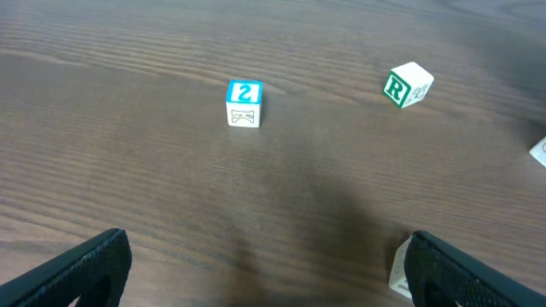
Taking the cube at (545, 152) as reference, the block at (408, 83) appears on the left side in the photo.
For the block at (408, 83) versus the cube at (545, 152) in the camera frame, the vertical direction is up.
